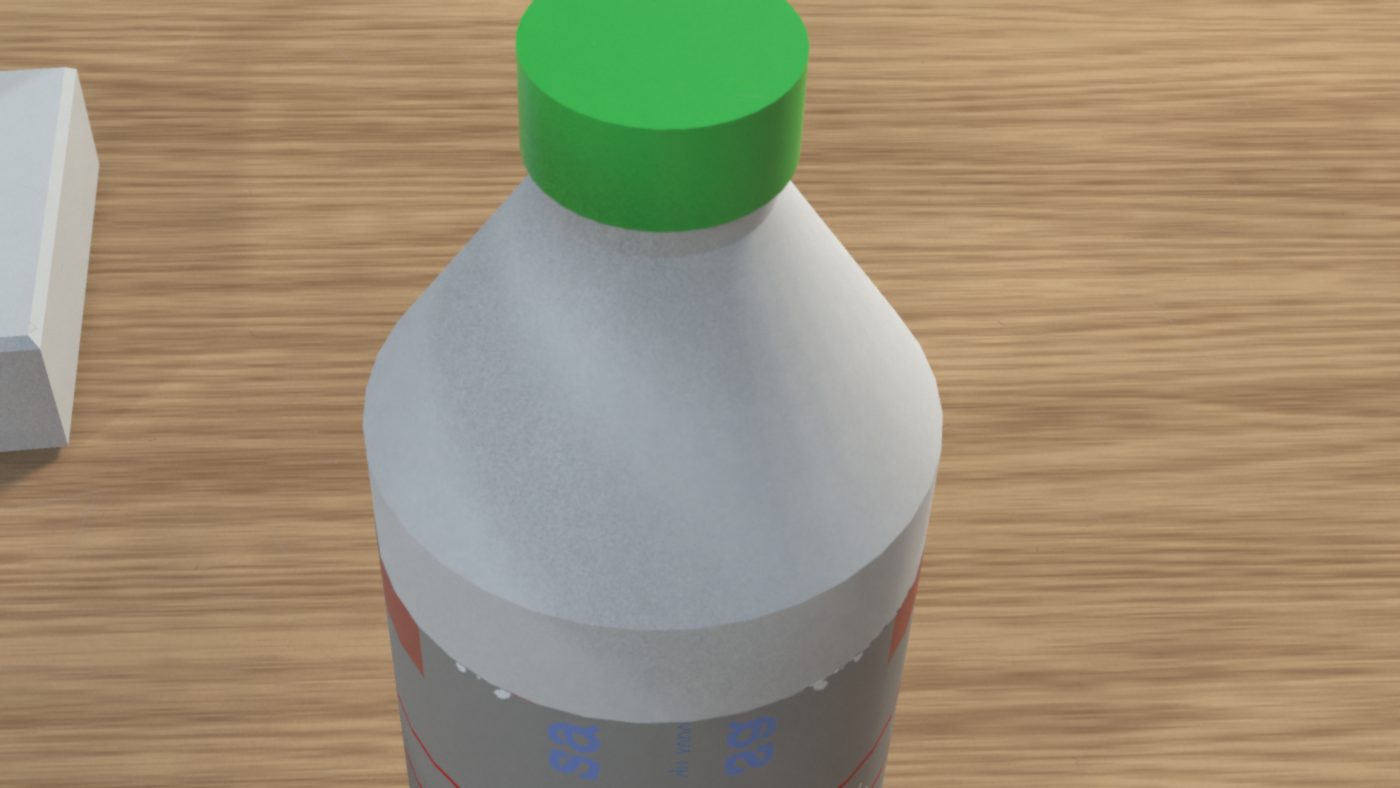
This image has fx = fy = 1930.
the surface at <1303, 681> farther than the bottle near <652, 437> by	15.2 cm
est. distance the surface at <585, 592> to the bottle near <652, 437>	1.9 cm
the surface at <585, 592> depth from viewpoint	20.9 cm
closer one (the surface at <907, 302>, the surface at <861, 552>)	the surface at <861, 552>
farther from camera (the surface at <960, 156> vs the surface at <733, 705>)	the surface at <960, 156>
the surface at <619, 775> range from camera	22.9 cm
